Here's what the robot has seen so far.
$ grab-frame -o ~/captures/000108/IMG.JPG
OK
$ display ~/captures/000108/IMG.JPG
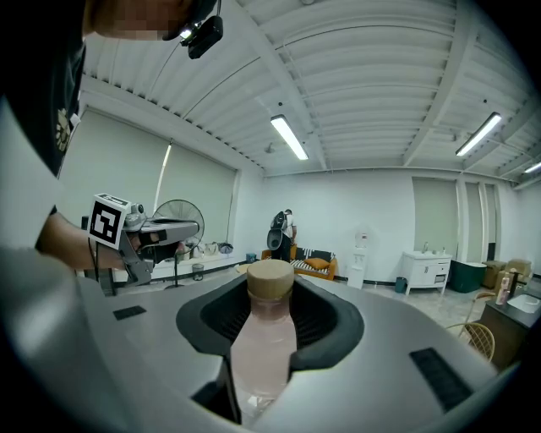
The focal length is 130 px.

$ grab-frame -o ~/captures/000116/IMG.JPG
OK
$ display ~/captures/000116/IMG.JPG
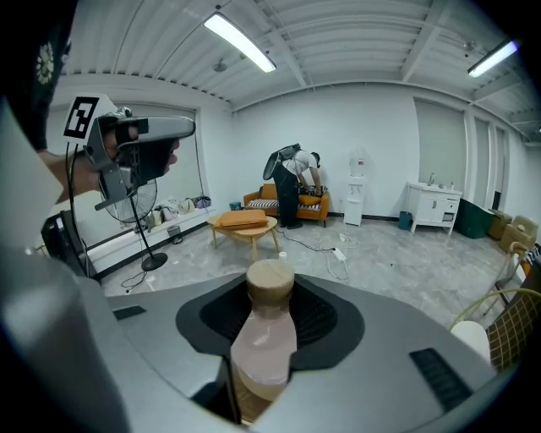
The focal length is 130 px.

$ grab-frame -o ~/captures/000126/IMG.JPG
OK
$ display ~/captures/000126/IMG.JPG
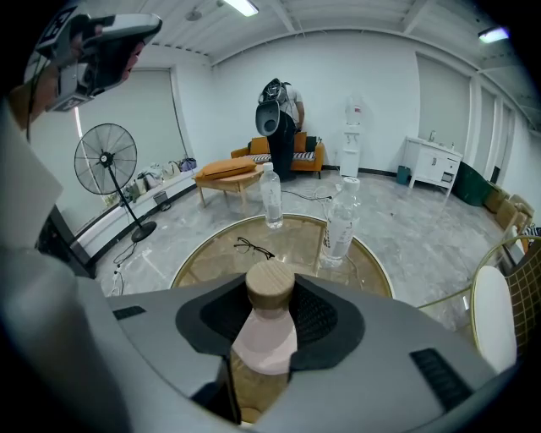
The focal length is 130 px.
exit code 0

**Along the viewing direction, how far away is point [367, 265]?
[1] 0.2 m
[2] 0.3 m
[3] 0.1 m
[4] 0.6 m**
[2]

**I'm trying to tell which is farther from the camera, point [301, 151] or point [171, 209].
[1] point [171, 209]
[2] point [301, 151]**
[2]

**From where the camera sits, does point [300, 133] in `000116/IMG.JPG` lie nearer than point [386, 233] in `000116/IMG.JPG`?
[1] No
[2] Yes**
[1]

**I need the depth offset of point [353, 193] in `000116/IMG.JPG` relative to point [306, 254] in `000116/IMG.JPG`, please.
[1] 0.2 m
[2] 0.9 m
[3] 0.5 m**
[3]

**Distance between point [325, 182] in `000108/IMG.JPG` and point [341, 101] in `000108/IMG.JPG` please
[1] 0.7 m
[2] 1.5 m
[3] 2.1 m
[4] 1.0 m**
[3]

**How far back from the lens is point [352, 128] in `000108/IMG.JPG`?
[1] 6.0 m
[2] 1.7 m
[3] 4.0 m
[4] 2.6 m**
[2]

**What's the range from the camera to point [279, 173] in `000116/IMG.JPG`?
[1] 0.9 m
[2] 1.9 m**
[2]

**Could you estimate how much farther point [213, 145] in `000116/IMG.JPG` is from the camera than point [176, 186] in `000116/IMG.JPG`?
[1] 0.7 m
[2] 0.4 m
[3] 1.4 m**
[2]

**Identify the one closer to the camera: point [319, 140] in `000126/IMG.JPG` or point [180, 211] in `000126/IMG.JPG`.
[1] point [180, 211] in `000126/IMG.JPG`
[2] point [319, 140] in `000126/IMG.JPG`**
[1]

